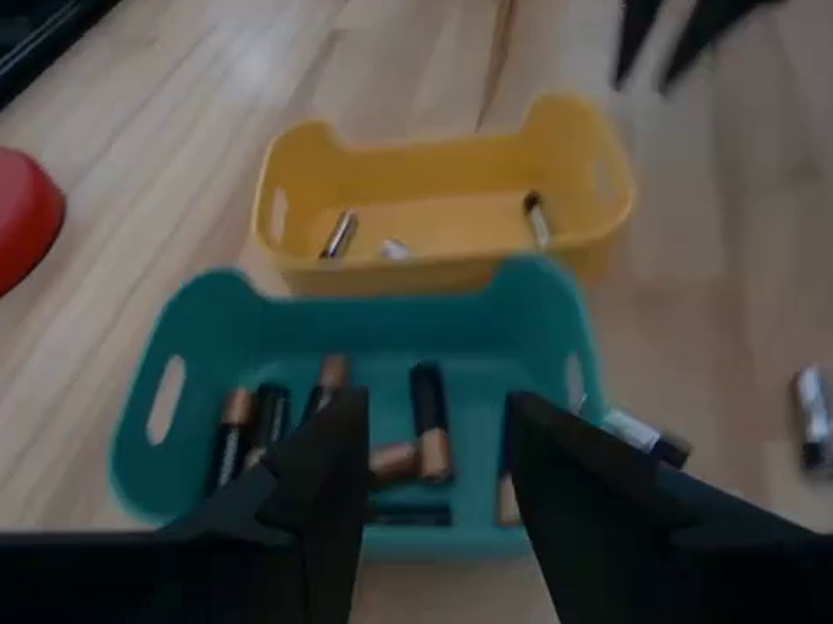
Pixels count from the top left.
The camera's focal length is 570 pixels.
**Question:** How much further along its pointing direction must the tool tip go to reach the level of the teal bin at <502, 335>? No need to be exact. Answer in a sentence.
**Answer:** Moving straight along its axis, the tool tip reaches the level of the teal bin at <502, 335> after 5in.

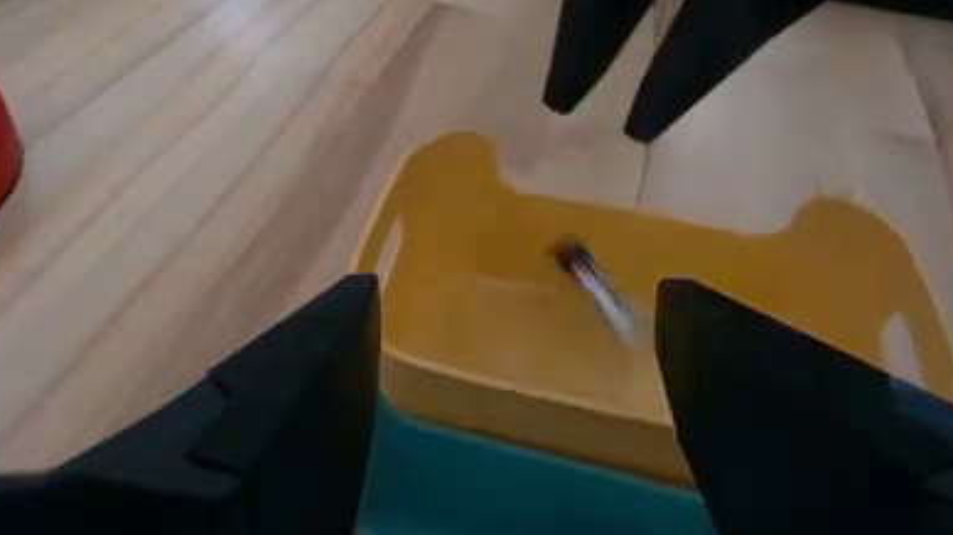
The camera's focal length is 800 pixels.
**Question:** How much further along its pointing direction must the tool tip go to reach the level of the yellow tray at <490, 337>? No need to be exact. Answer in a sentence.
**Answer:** Moving straight along its axis, the tool tip reaches the level of the yellow tray at <490, 337> after 5in.

